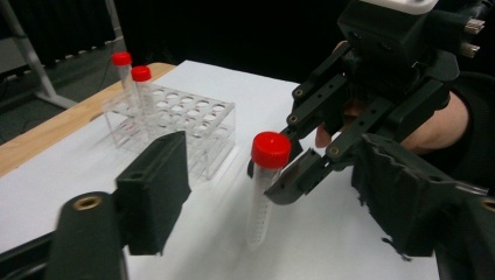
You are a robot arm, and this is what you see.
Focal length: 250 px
For a two-finger grasp, how wide is the red cap at <270, 151>?
2.1 centimetres
